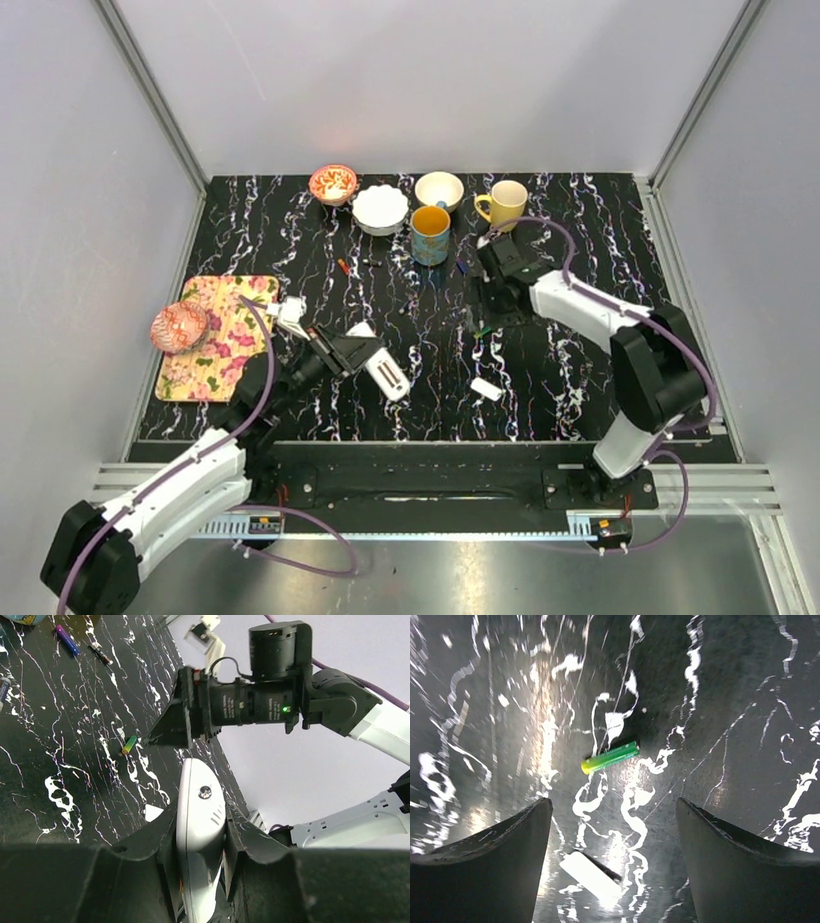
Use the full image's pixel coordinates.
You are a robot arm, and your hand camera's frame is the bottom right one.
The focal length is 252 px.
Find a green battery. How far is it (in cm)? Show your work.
Location: (609, 757)
Endpoints: (581, 769), (638, 746)
Span in the image = sqrt((638 - 581)**2 + (769 - 746)**2) = 61 px
Real span ~ 4.5 cm
Depth = focal length * real span / span in the image = 252 * 4.5 / 61 = 18.6 cm
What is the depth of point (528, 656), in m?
0.162
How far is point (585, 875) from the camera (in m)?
0.242
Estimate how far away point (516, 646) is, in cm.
16.0
